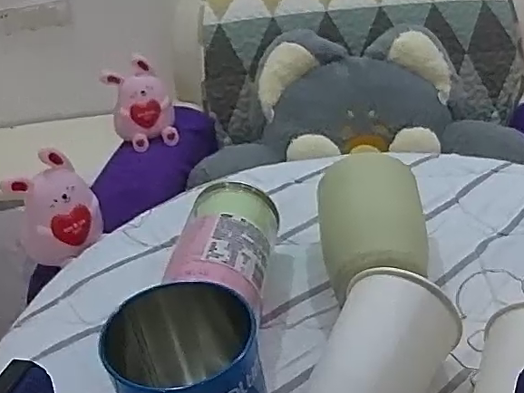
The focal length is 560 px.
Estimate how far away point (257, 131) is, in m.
1.06
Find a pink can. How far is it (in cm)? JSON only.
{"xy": [224, 248], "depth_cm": 34.3}
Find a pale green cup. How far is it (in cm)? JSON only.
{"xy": [370, 221], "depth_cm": 35.8}
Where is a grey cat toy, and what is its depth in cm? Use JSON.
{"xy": [365, 116], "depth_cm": 96.4}
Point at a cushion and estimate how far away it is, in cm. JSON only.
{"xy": [365, 33], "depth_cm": 105.9}
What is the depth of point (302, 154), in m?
0.96
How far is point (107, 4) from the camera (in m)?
1.28
